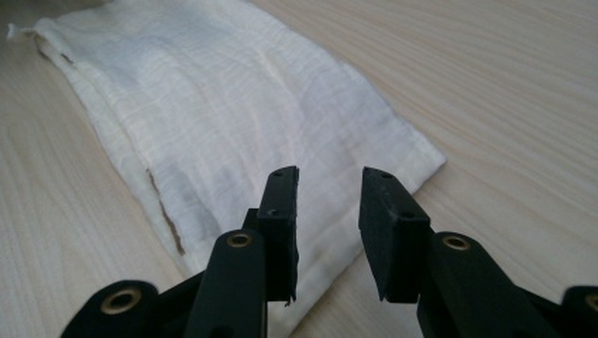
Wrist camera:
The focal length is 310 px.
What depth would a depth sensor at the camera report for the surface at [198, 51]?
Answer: roughly 9.0 inches
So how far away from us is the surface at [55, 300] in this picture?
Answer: roughly 5.5 inches
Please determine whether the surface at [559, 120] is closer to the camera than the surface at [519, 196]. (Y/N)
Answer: N
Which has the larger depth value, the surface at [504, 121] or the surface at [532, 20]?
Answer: the surface at [532, 20]
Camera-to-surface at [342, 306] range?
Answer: roughly 5.3 inches
